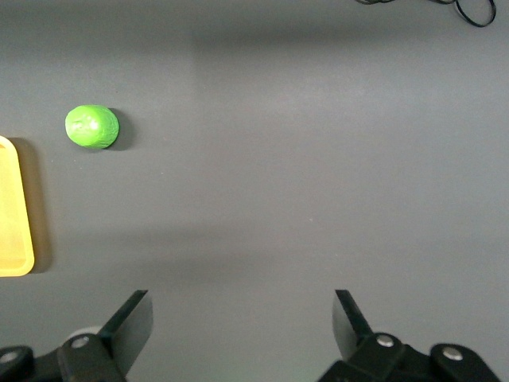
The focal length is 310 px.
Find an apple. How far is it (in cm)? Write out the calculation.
Position in the image: (91, 127)
Edge pixels: (90, 148), (94, 105)
Span in the image = sqrt((94 - 90)**2 + (148 - 105)**2) = 43 px
Physical span ~ 7.1 cm
Depth = focal length * physical span / span in the image = 310 * 7.1 / 43 = 51.2 cm
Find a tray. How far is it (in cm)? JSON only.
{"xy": [14, 211], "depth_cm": 58.1}
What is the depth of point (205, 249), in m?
0.598
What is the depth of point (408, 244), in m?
0.595
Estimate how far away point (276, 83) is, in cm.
54.5
